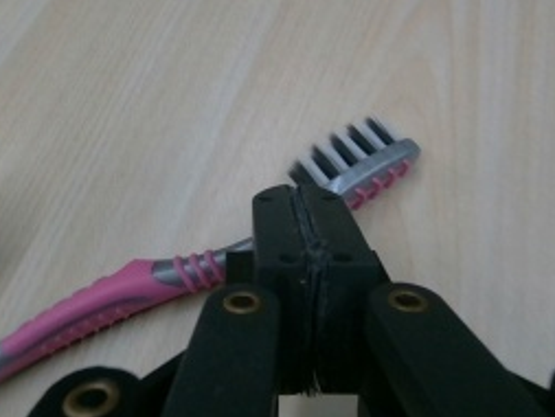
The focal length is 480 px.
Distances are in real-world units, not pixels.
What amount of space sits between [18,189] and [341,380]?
10.5cm

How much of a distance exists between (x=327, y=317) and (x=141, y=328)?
0.171ft

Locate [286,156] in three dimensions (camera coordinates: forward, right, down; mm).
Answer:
(130, 2, -14)

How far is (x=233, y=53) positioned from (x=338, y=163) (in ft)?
0.200

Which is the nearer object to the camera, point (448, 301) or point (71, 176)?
point (448, 301)

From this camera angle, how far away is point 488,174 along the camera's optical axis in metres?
0.124

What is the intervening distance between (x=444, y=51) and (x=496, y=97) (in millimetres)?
21

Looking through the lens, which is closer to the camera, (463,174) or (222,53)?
(463,174)

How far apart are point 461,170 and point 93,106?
0.352ft

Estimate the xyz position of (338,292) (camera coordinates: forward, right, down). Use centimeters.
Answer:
(7.3, 0.9, 1.3)

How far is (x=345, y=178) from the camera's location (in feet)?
0.341

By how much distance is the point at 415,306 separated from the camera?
0.227 feet

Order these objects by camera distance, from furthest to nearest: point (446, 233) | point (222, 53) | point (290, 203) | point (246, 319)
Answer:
point (222, 53), point (446, 233), point (290, 203), point (246, 319)

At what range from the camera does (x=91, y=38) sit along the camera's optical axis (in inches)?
6.05

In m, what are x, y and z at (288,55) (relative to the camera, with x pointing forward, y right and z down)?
(0.145, 0.003, -0.047)

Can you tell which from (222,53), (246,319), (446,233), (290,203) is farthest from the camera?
(222,53)

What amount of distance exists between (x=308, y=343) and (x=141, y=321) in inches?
1.91

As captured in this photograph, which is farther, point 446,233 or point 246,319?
point 446,233

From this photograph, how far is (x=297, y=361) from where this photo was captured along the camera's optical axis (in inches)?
3.01

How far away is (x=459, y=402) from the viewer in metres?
0.052

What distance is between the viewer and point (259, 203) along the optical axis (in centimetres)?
9.4

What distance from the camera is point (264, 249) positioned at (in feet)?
0.256

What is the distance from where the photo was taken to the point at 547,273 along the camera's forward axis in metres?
0.112
